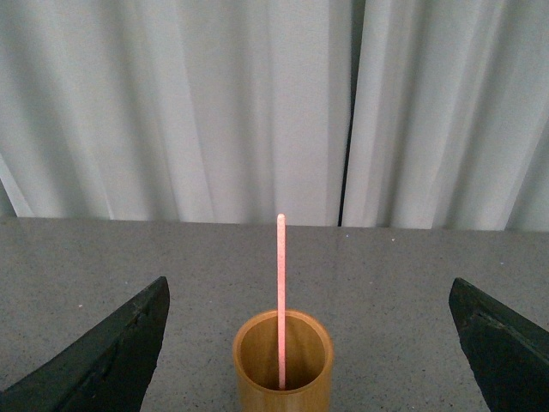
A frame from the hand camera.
The depth offset of pixel (250,220) relative to pixel (464,43) is 0.211 meters.
Of pixel (461,302) and pixel (90,88), the shallower in depth is pixel (461,302).
Pixel (486,305) has a depth from the camera of 0.085 meters.
The depth of pixel (533,77) is 0.503 meters.
From the lens, pixel (461,48) is about 0.488 meters away.
